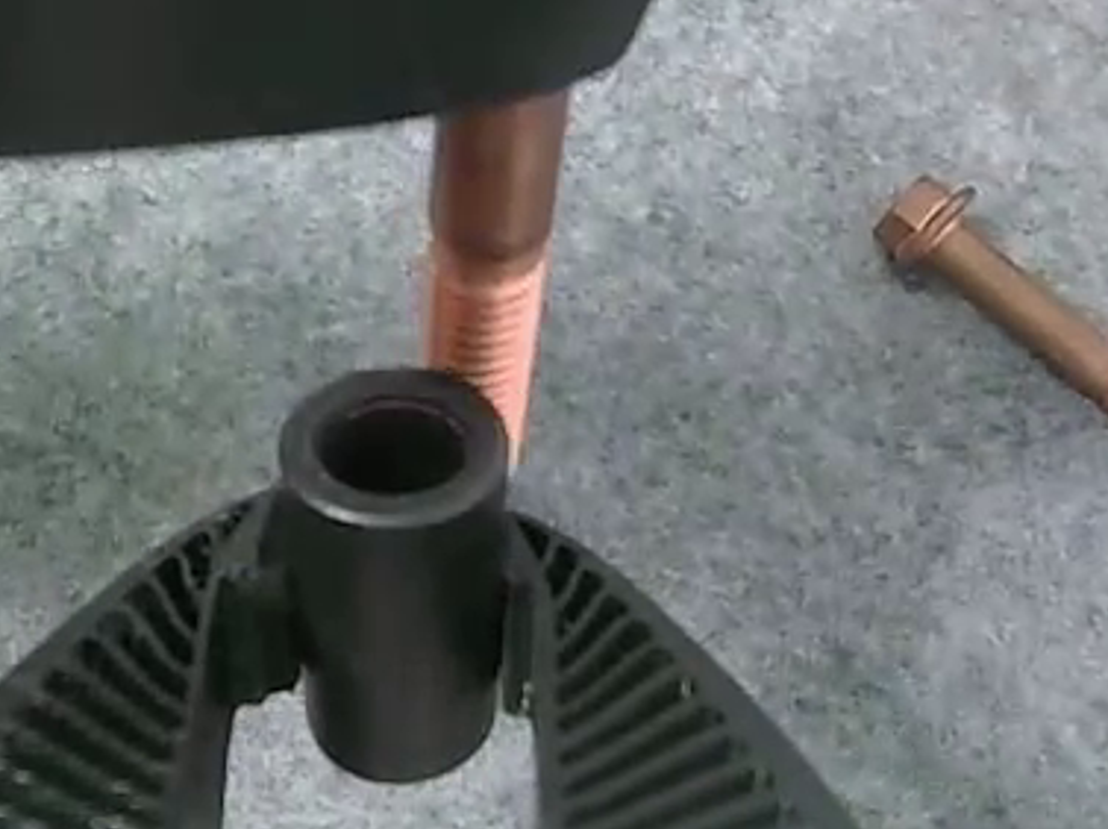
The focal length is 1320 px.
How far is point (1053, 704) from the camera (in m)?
0.217
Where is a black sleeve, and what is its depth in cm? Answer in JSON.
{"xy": [395, 571], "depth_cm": 10.6}
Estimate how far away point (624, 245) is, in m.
0.253
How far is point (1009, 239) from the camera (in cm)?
24.9
